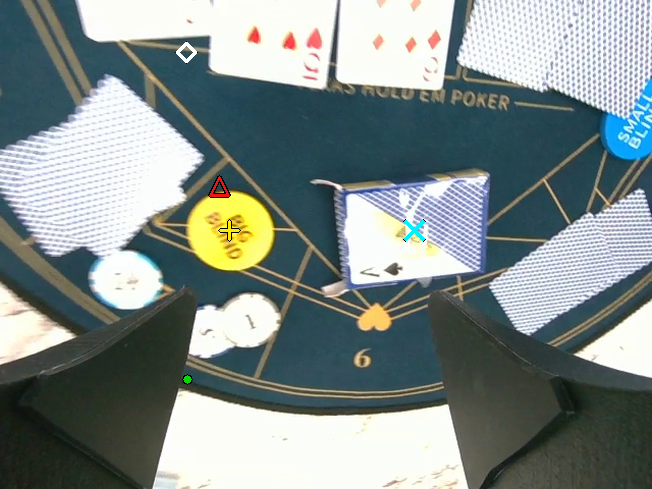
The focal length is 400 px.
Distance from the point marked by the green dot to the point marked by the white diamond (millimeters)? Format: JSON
{"value_mm": 212}
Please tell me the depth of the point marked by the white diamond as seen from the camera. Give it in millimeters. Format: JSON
{"value_mm": 212}
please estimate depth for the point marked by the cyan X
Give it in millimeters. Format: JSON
{"value_mm": 247}
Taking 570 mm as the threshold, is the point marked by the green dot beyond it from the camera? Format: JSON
{"value": false}
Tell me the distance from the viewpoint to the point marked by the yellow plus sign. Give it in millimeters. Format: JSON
{"value_mm": 245}
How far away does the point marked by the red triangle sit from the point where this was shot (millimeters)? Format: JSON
{"value_mm": 239}
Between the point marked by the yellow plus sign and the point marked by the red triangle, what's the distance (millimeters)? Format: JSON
{"value_mm": 27}
